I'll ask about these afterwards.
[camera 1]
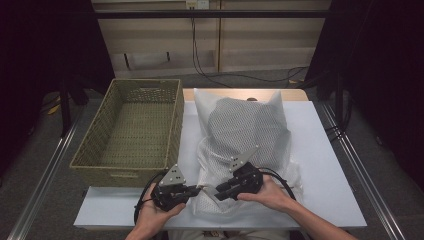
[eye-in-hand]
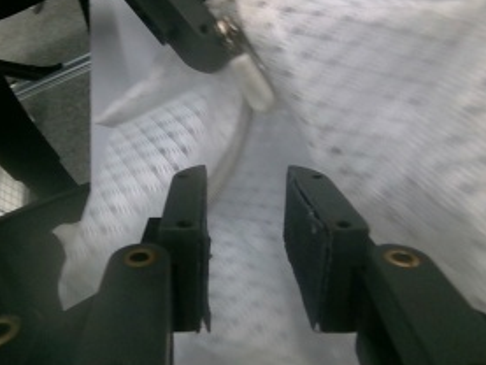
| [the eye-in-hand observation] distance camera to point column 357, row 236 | 7 cm |
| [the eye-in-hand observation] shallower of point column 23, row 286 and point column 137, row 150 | Point column 137, row 150 |
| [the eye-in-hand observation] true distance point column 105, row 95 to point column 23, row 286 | 15 cm |
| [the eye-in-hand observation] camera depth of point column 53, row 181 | 44 cm |
